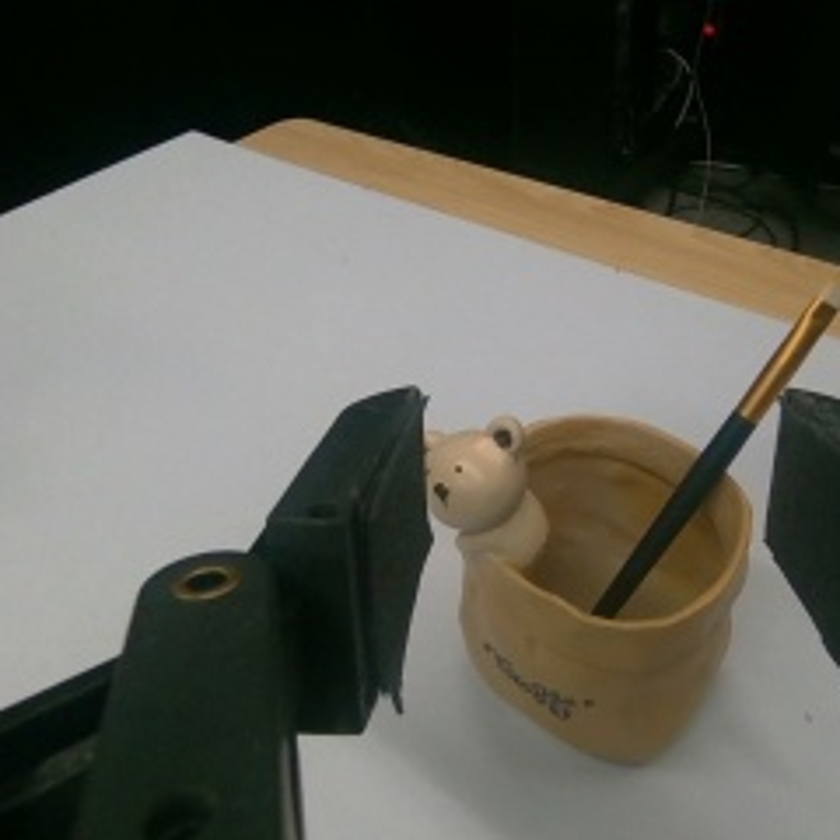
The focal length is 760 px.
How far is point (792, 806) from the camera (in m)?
0.218
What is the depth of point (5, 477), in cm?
33.5
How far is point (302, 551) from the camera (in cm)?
7.2
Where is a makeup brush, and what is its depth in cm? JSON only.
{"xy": [708, 467], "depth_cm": 20.5}
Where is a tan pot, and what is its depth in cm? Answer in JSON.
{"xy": [603, 677], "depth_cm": 19.2}
